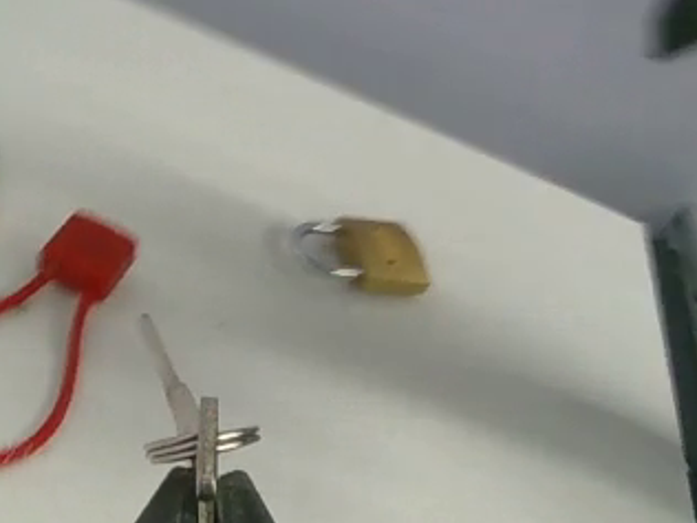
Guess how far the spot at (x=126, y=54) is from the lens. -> About 20.6 inches
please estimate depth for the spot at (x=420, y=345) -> About 17.0 inches
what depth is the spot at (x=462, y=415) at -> About 16.0 inches
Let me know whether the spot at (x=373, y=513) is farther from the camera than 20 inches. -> Nope
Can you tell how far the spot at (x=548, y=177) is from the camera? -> About 27.2 inches
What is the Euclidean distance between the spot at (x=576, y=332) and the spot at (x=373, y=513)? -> About 7.9 inches
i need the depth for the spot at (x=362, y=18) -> About 25.2 inches
